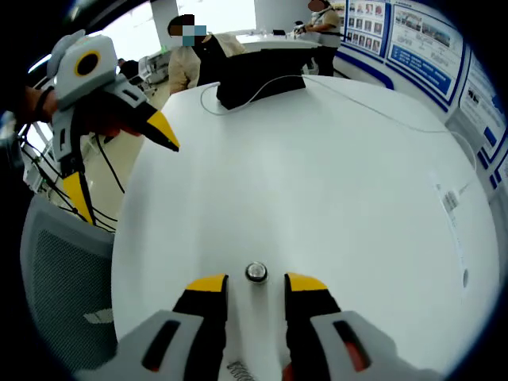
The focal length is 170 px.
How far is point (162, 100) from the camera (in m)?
2.210
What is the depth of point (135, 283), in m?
0.146
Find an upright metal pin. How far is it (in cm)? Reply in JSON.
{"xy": [255, 272], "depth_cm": 10.3}
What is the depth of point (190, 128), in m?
0.293
